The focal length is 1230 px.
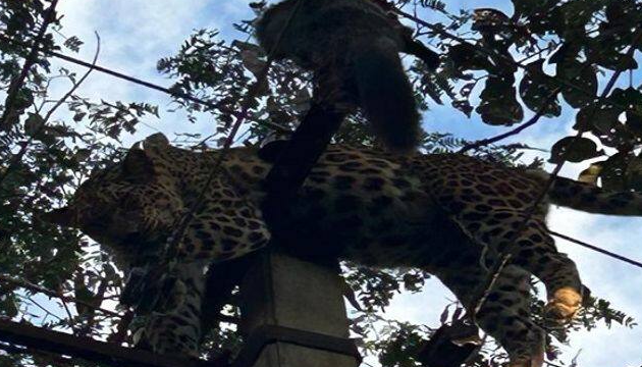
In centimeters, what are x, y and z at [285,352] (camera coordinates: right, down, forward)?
(-16, 77, 563)

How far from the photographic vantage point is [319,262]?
6.40 meters

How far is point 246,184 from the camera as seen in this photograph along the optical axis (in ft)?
23.1

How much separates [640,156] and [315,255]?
67.6 inches

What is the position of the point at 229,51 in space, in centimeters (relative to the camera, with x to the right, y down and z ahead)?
(-62, -90, 836)

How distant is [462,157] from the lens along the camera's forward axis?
302 inches

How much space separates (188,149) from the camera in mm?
7798

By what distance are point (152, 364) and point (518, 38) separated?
2.27 meters

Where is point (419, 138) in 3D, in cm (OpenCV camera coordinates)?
(44, -20, 555)

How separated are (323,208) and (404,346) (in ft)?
3.93

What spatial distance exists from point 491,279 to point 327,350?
1047mm

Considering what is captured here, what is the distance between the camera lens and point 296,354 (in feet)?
18.6

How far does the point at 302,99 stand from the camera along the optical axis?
809cm

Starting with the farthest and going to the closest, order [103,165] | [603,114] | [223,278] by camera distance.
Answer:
[103,165]
[223,278]
[603,114]

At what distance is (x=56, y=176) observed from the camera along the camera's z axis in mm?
7957

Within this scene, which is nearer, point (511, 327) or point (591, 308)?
point (511, 327)

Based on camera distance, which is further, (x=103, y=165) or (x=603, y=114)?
(x=103, y=165)

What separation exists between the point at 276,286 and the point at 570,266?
1.70m

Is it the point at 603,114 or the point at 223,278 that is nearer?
the point at 603,114

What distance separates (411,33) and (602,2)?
103 centimetres

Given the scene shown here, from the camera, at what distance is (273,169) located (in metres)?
6.35

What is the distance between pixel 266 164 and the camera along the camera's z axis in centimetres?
730

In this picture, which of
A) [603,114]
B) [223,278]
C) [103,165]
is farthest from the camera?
[103,165]
